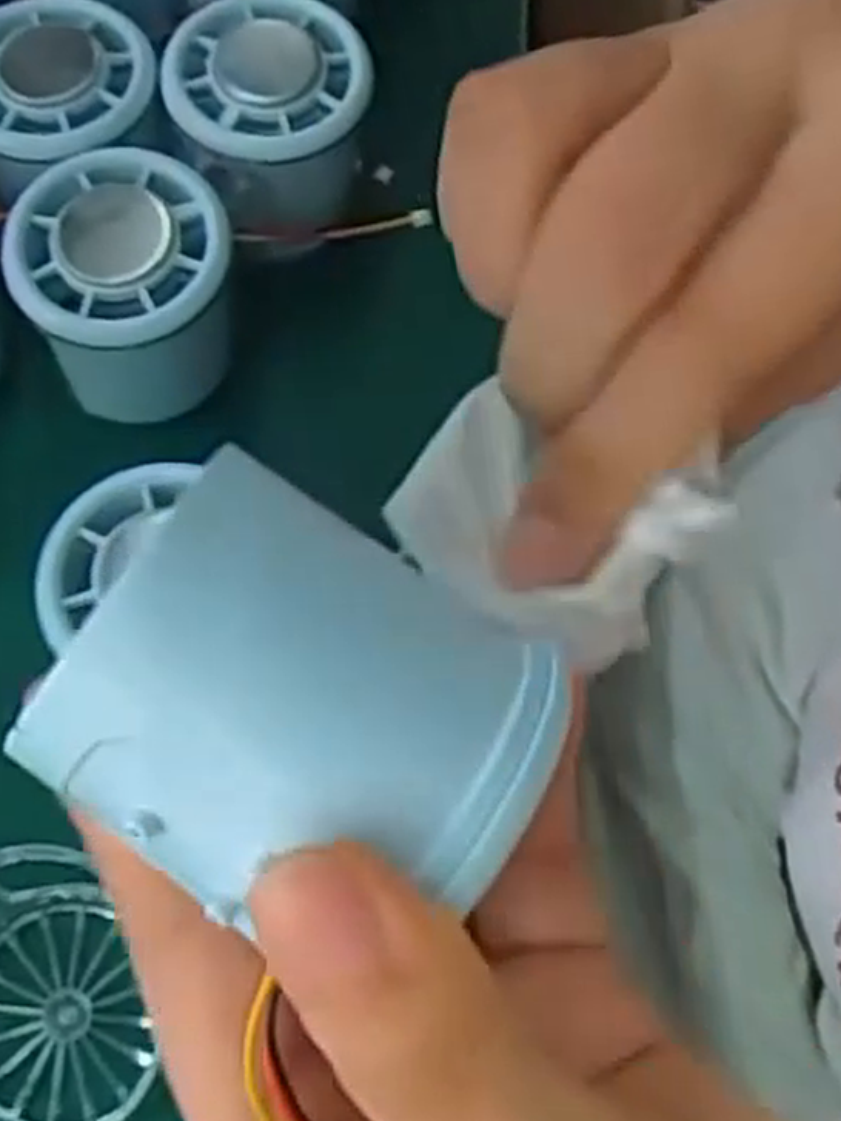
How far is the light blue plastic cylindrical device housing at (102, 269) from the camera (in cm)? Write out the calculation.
Opposite edges: (116, 148), (116, 424)
Physical size ~ 7.5 cm
Size in pixels = 424 - 148 = 276 px
Focal length ~ 1230 px
Distance from the camera = focal length * physical size / size in pixels = 1230 * 7.5 / 276 = 33.4 cm
